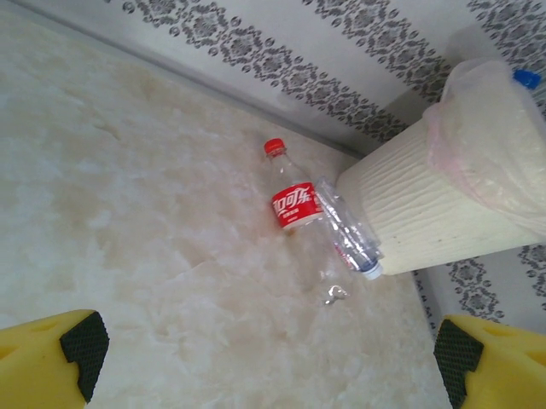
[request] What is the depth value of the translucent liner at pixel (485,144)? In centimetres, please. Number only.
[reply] 39.9
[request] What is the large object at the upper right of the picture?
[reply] It is a cream-coloured bin with a plastic bag over its rim.
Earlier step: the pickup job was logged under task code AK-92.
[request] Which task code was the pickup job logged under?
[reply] The pickup job was logged under task code AK-92.
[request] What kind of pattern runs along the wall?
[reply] Bands of dark, ornate floral motifs
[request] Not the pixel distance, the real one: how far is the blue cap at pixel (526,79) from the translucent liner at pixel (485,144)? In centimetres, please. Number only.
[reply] 9.5
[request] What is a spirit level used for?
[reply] It is used to check whether a surface is perfectly horizontal or vertical.
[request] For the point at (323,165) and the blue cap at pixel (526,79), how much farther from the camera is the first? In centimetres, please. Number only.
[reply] 22.9
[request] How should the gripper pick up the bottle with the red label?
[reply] Grip it gently around the middle, since thin plastic can crumple if squeezed hard.
